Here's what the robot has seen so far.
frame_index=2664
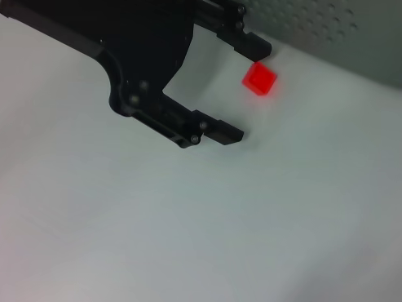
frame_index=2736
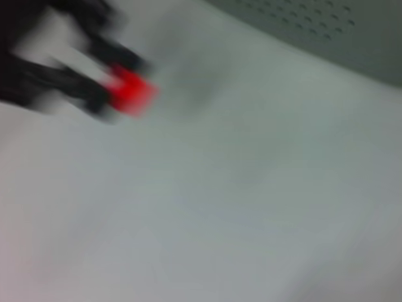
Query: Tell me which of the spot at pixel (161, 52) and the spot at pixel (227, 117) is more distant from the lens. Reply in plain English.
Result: Seen from the camera, of the spot at pixel (161, 52) and the spot at pixel (227, 117) the further one is the spot at pixel (161, 52).
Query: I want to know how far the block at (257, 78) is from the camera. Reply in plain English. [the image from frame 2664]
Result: From where the picture was taken, the block at (257, 78) is about 0.313m away.
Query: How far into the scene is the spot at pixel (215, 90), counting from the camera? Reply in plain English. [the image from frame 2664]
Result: The camera sees the spot at pixel (215, 90) at a depth of 0.338m.
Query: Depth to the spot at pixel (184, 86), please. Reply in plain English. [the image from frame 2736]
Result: Looking through the camera, the spot at pixel (184, 86) is about 0.354m away.
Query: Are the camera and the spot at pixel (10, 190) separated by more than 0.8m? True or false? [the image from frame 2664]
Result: False
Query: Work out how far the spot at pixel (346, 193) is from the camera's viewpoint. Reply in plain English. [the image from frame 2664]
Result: The distance from the camera to the spot at pixel (346, 193) comes out to 0.264m.
